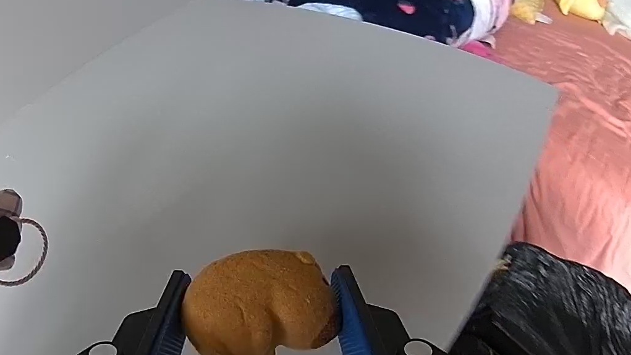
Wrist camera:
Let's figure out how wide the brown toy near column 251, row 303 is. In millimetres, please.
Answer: ~42 mm.
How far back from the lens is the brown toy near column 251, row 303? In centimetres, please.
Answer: ~9.9 cm.
